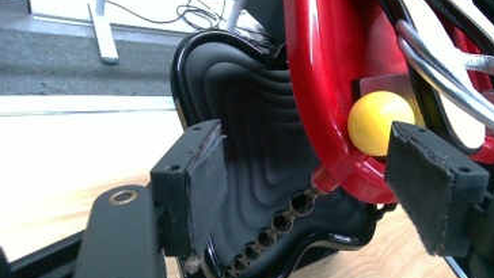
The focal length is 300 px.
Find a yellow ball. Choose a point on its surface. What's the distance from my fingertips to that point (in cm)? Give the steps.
Where the fingertips would meet: pixel (300, 133), depth ≈ 10.8 cm
Yellow ball: pixel (380, 109), depth ≈ 13.6 cm
Ahead = object depth - fingertip depth = 13.6 - 10.8 = 2.8 cm
Right of the fingertips ≈ 3.8 cm
Down from the fingertips ≈ -1.3 cm
Total distance = √(ahead² + right² + down²) = √(2.8² + 3.8² + (-1.3)²) = 4.9 cm
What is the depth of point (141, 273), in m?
0.05
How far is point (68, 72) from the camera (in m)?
1.24
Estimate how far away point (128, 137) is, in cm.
46.0
